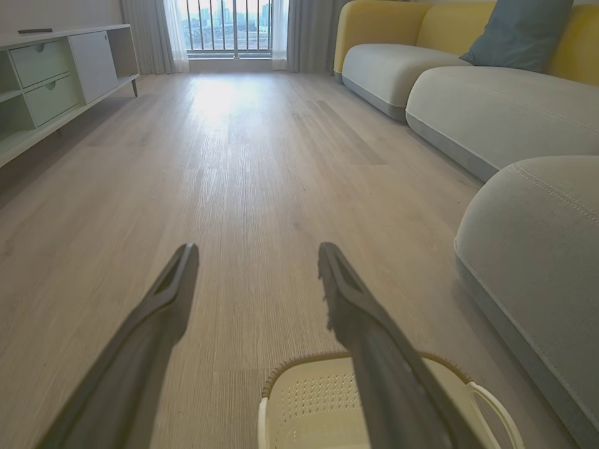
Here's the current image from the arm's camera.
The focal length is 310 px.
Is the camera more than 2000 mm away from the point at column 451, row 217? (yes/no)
no

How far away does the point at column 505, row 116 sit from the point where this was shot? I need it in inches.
42.4 in

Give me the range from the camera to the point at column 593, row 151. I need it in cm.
82.7 cm

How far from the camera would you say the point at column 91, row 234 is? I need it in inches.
33.5 in

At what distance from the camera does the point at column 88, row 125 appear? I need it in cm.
162.1 cm

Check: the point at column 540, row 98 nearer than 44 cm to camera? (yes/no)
no

